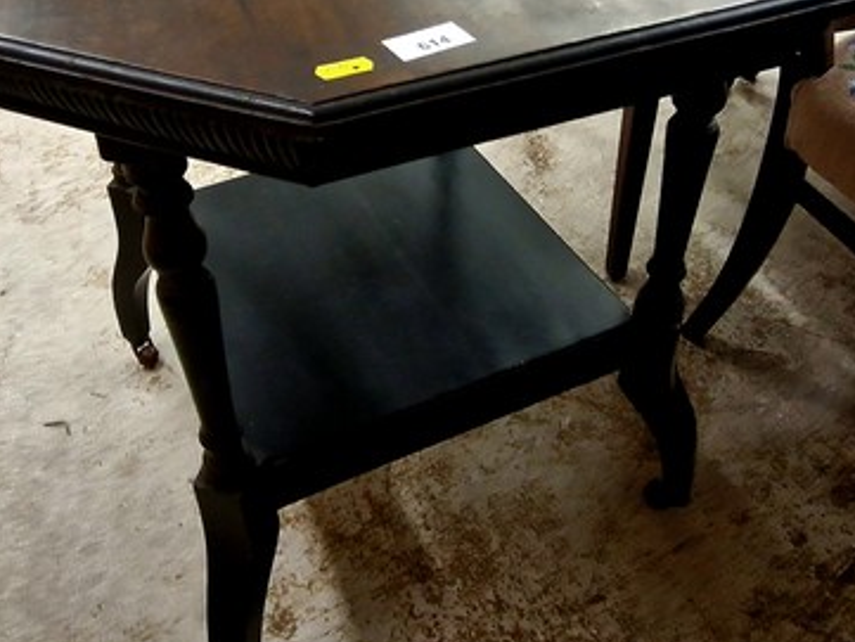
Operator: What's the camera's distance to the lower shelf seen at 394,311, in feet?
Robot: approx. 4.8 ft
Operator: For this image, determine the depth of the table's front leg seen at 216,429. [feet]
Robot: approx. 4.0 ft
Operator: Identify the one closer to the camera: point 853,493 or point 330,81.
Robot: point 330,81
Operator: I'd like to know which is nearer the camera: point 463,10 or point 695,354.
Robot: point 463,10
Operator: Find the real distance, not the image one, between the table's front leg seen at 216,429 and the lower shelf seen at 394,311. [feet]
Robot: approx. 1.0 ft
